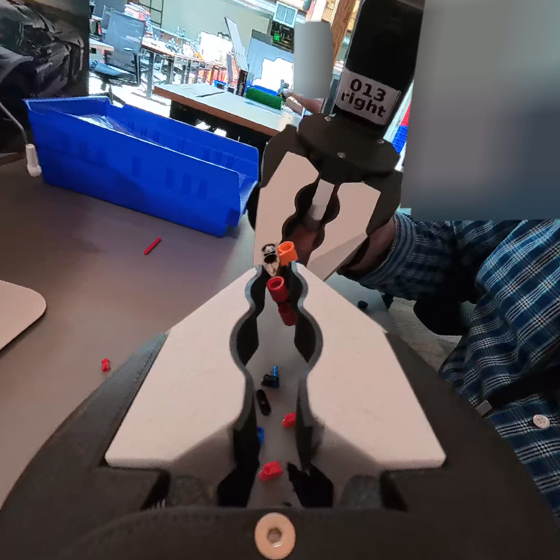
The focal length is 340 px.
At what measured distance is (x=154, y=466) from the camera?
60mm

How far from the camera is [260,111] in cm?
217.6

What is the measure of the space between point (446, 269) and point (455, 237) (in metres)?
0.039

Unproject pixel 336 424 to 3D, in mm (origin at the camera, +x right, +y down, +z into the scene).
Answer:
(12, 30, 68)

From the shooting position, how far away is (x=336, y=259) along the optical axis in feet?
0.590

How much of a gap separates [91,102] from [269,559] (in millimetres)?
693

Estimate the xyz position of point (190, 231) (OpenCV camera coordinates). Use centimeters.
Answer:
(-13.2, -6.9, 50.3)

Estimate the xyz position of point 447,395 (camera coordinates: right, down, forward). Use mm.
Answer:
(38, 26, 74)

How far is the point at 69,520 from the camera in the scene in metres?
0.052

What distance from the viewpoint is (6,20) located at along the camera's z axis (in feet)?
1.547

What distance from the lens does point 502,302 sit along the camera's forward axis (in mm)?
306

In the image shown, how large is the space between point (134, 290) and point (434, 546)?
34.5cm

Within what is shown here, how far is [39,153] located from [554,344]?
61.1 cm

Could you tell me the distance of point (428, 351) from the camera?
1.479ft

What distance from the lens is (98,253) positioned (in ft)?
1.252

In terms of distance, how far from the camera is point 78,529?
0.165 feet
